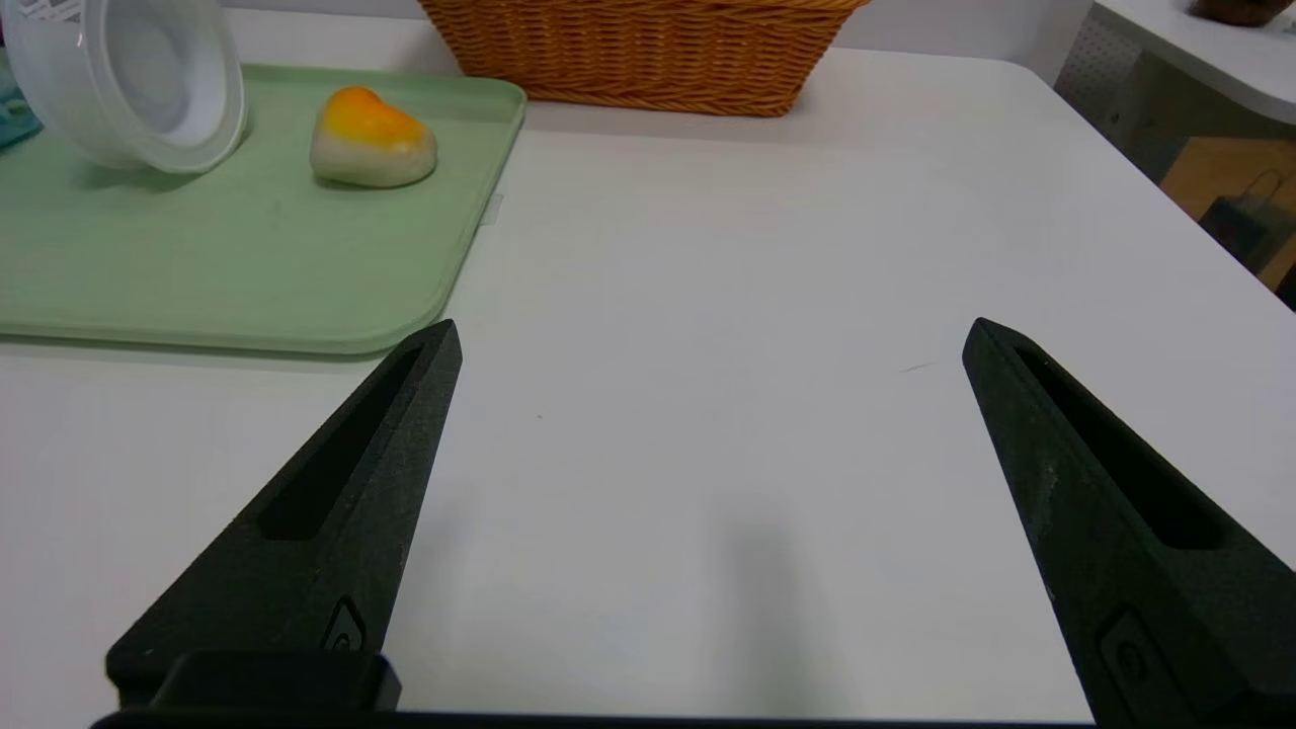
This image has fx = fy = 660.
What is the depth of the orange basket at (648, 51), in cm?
42.9
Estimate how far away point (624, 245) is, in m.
0.325
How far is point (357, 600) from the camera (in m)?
0.077
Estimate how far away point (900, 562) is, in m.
0.204
